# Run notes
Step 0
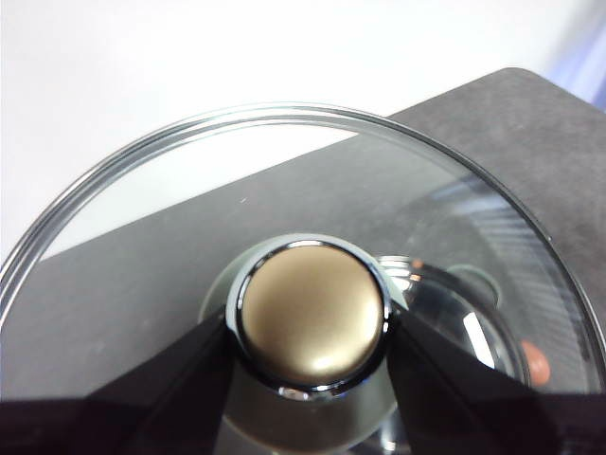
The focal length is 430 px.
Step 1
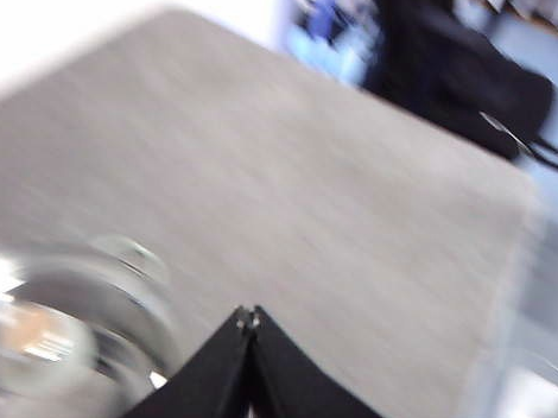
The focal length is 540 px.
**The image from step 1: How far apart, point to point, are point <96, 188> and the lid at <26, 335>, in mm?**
~382 mm

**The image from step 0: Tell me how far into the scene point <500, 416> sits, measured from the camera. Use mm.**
~67 mm

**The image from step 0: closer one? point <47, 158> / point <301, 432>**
Point <301, 432>

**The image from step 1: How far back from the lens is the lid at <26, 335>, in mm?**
~371 mm

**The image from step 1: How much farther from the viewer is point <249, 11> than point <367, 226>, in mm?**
~616 mm

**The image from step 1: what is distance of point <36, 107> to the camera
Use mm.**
~814 mm

